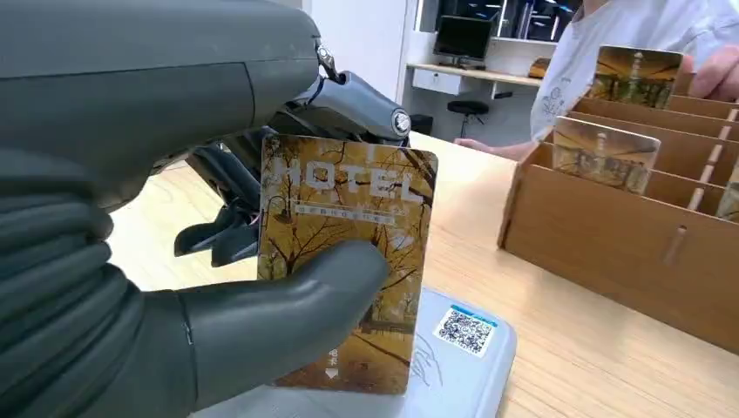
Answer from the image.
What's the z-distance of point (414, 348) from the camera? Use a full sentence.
From the lens, point (414, 348) is about 13.6 centimeters away.
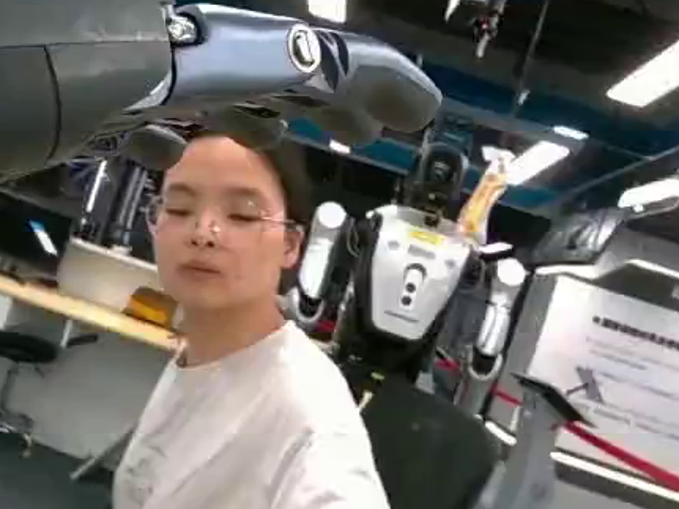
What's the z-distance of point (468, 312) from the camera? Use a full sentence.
From the lens, point (468, 312) is about 199.4 centimeters away.
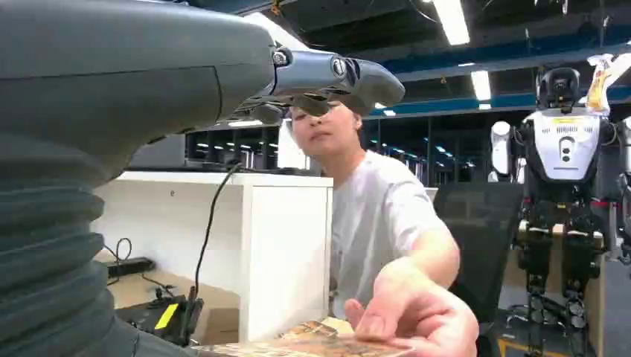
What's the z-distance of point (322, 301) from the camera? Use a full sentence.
From the lens, point (322, 301) is about 50.2 centimeters away.
